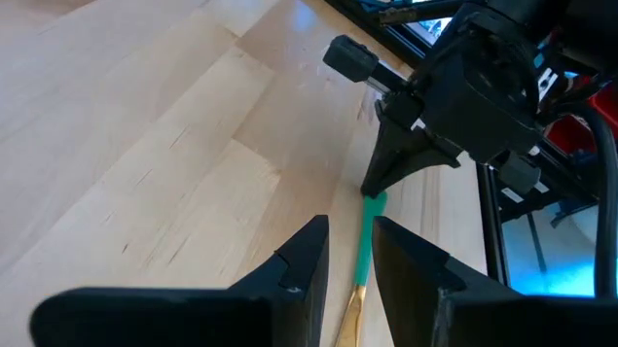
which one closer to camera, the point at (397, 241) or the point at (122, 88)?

The point at (397, 241)

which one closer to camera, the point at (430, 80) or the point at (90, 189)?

The point at (90, 189)

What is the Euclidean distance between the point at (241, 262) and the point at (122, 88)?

Approx. 143 millimetres

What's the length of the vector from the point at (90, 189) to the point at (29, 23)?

Approx. 126 millimetres

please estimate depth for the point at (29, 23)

Approx. 204 millimetres

